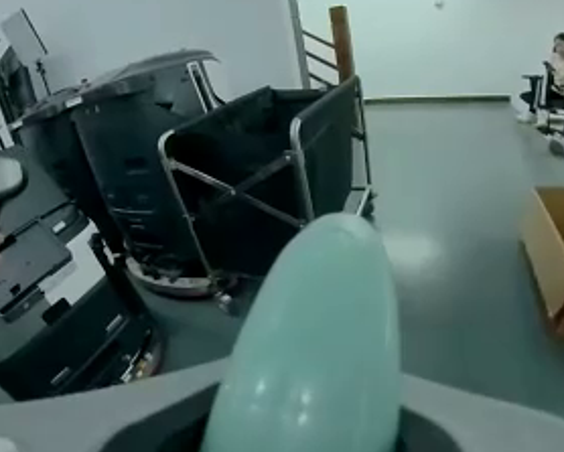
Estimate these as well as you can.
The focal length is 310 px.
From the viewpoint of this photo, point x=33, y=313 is 0.72 meters away.
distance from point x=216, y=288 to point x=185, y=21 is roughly 1.41 meters
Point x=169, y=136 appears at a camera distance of 0.95 meters.
